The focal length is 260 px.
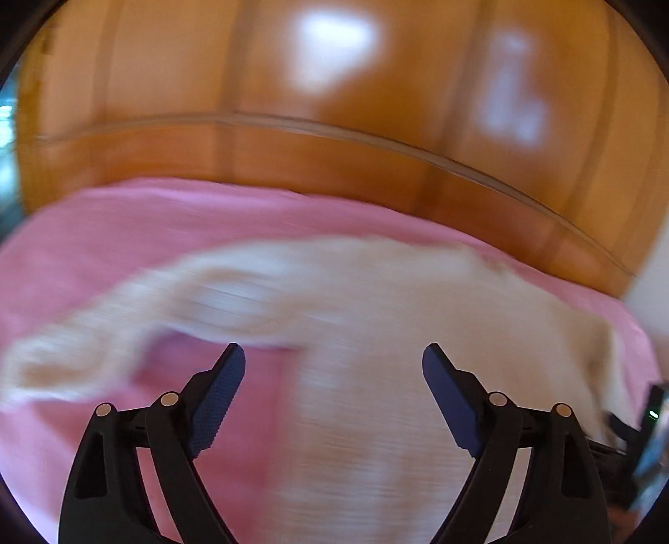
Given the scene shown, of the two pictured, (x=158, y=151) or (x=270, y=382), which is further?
(x=158, y=151)

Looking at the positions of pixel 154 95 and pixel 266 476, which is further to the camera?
pixel 154 95

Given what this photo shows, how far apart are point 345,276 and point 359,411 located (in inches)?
5.79

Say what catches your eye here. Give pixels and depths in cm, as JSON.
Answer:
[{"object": "bedspread", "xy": [188, 221], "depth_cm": 32.7}, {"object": "sweater", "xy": [376, 334], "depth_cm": 23.2}]

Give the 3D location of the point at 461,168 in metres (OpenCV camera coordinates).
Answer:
(0.235, -0.199, 0.403)

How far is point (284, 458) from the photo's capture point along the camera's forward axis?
0.504 ft

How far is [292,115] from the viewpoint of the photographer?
0.375 metres

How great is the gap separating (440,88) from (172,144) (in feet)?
1.675

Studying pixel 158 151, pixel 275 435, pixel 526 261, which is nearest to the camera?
pixel 275 435

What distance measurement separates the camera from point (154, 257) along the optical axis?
0.848 feet

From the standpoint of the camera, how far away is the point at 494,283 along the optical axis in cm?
33.0

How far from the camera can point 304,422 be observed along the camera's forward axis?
0.526 feet

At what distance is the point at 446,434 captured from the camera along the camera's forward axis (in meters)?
0.161

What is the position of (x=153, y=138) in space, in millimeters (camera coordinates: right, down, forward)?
(-372, -289, 386)

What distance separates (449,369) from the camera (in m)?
0.087

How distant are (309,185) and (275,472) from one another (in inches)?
17.21

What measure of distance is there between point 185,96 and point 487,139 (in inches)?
22.11

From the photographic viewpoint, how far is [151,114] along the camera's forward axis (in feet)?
1.156
